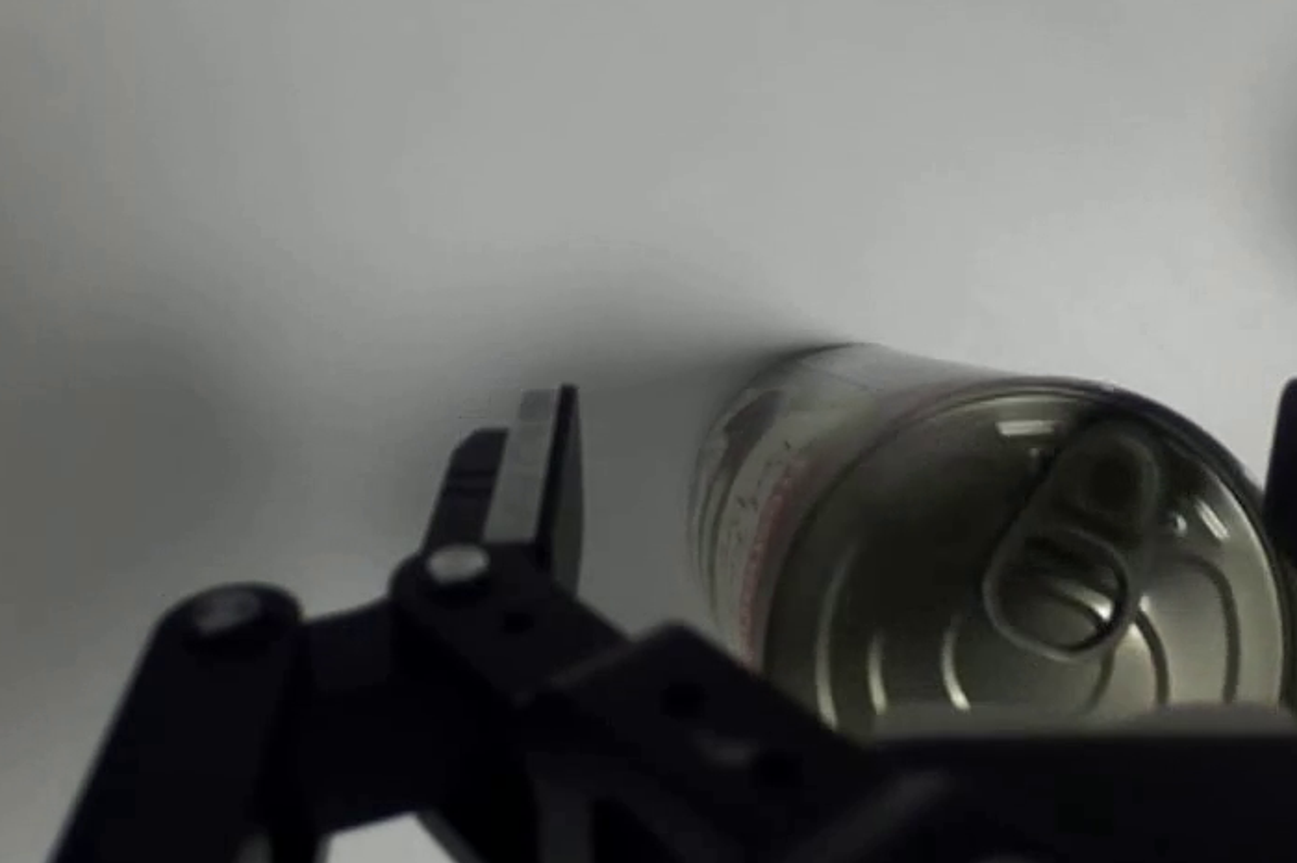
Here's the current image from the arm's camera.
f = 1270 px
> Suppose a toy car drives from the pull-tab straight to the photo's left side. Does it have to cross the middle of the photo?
yes
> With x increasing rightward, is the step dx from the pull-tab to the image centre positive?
no
